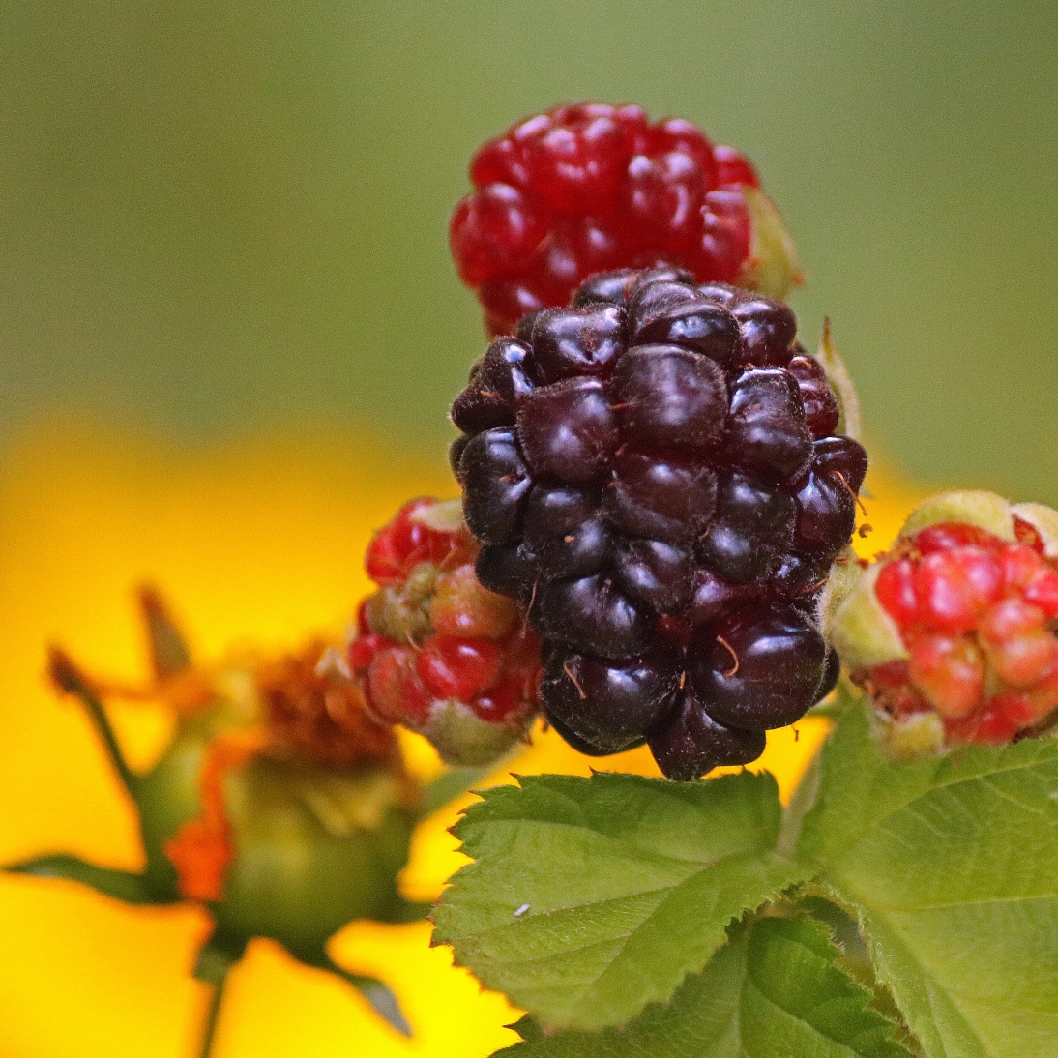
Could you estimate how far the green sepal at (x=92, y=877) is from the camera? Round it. 14 centimetres
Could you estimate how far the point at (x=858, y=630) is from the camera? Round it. 11 centimetres
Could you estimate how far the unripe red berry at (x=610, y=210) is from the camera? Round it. 13 centimetres
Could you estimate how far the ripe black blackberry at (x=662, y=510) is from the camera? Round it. 11 centimetres
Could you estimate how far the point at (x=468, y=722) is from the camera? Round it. 12 centimetres
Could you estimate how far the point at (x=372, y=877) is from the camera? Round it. 14 centimetres
